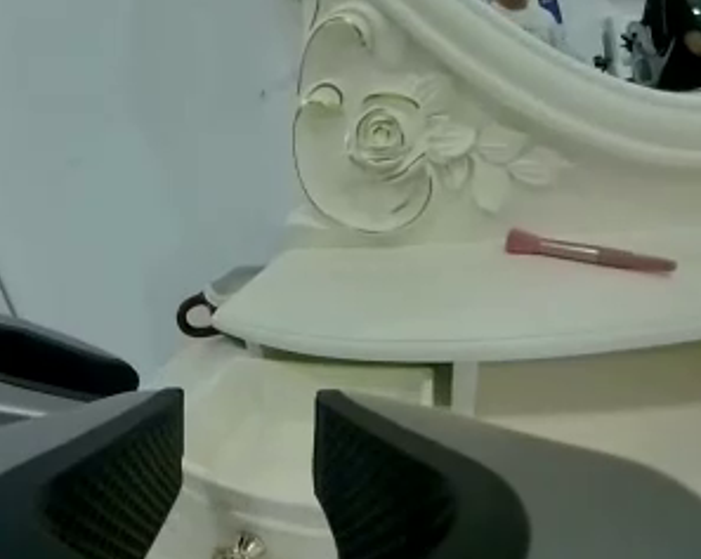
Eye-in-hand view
<question>Along the viewing direction, how far away is the spot at 496,277?
a: 534 millimetres
b: 247 millimetres</question>
<answer>b: 247 millimetres</answer>
<question>How far away does the spot at 473,340 sit from the point where this was shot?
a: 124 millimetres
b: 193 millimetres</question>
<answer>b: 193 millimetres</answer>
<question>For the log: distance between the spot at 496,277 and the spot at 456,64?
a: 104 millimetres
b: 302 millimetres
c: 212 millimetres
d: 149 millimetres</question>
<answer>d: 149 millimetres</answer>
